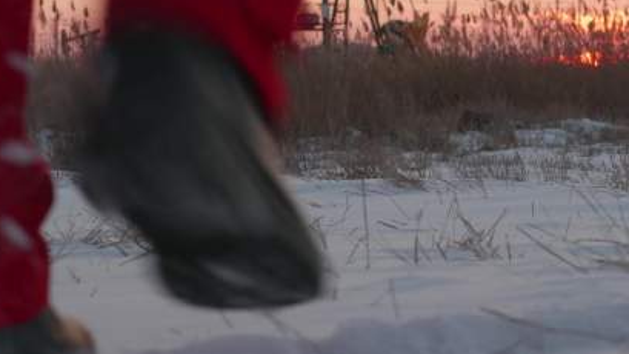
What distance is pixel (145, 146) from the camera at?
about 1.56 m
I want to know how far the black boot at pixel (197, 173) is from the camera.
about 1.56 m
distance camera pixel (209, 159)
about 1.57 m
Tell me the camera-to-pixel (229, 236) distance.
about 1.57 m
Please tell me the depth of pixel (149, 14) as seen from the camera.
about 1.57 m
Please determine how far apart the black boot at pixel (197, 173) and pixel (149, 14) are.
about 0.14 m
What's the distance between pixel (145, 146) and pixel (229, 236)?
about 0.11 m
